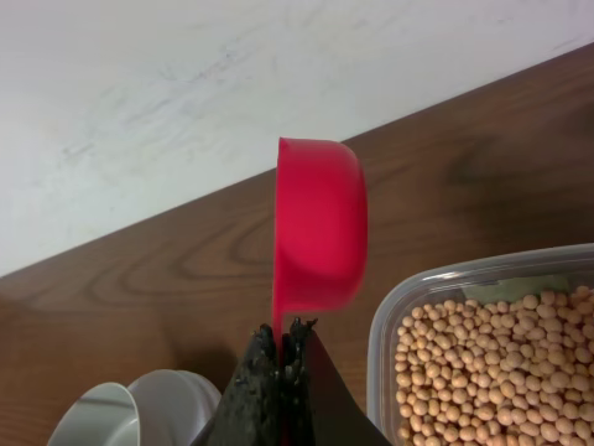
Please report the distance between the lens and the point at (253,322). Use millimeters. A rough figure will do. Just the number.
375
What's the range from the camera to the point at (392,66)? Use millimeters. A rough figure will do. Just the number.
373
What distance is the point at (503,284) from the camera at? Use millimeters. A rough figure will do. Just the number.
218
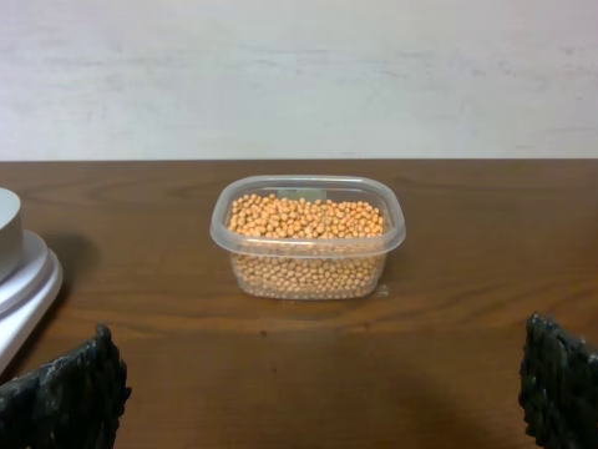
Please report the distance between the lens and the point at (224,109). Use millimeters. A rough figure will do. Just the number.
563
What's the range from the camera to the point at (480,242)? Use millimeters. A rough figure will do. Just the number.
426
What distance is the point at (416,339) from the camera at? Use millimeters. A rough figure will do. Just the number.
312
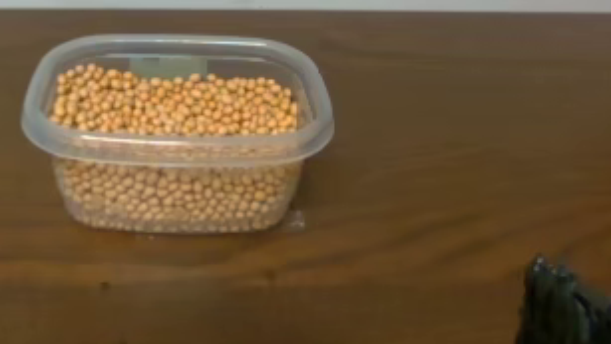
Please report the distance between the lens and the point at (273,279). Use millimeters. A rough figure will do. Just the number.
333
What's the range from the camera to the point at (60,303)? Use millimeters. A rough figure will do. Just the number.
298
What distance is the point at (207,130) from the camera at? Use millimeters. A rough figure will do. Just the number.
360
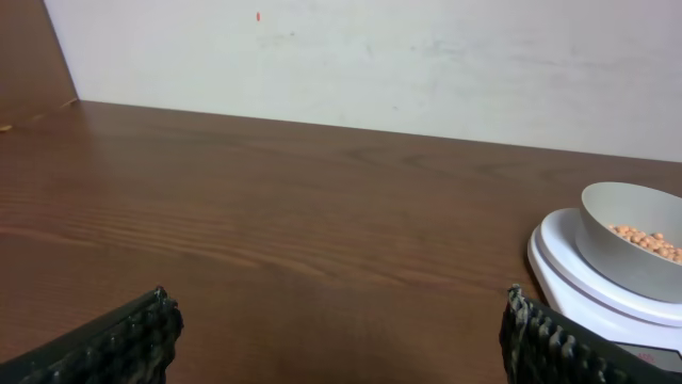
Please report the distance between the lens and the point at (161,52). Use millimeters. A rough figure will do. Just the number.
546
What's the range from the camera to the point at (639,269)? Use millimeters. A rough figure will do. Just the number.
256
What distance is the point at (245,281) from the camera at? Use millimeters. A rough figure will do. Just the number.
303
